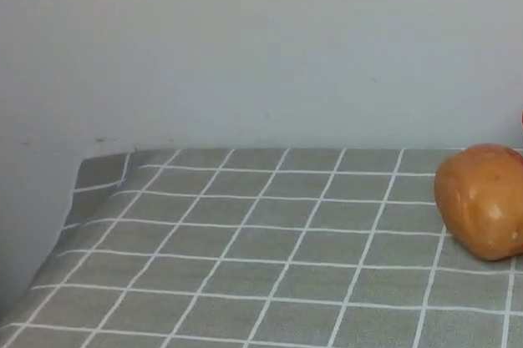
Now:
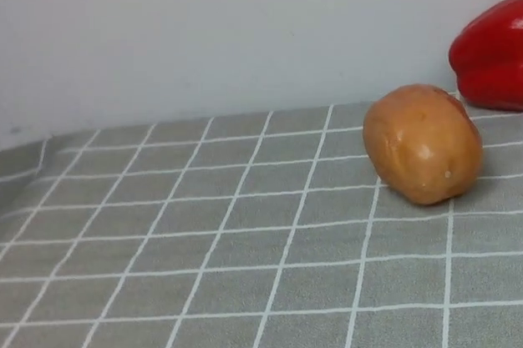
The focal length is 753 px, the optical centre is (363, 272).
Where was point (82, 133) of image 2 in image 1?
[164, 150]
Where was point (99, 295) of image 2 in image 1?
[171, 311]
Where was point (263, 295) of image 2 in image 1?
[326, 330]
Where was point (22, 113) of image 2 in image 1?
[111, 125]
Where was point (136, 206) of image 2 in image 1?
[211, 228]
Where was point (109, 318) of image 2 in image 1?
[180, 334]
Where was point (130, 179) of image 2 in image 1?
[207, 201]
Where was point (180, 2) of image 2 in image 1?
[273, 40]
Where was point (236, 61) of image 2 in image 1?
[317, 98]
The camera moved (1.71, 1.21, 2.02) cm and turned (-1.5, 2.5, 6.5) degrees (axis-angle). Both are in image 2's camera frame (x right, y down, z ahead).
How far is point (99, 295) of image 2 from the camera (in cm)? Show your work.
Same point in image 1: (171, 311)
Lens distortion: small
Corrected for the turn = (171, 311) rotated by (1.5, -2.5, -6.5) degrees = (141, 315)
Disparity in x = 141 - 99 = 42 px
Pixels from centre = 141 - 363 = -222 px
Depth = (focal length * move right - pixels from centre * move ahead) / disparity = (753 * 1.71 - (-222) * 2.02) / 42 = (1287.63 - (-448.44)) / 42 = 1736.07 / 42 = 41.3 cm
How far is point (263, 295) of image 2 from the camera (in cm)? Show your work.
Same point in image 1: (326, 330)
Lens distortion: small
Corrected for the turn = (326, 330) rotated by (1.5, -2.5, -6.5) degrees = (299, 316)
Disparity in x = 299 - 263 = 36 px
Pixels from centre = 299 - 363 = -64 px
Depth = (focal length * move right - pixels from centre * move ahead) / disparity = (753 * 1.71 - (-64) * 2.02) / 36 = (1287.63 - (-129.28)) / 36 = 1416.91 / 36 = 39.4 cm
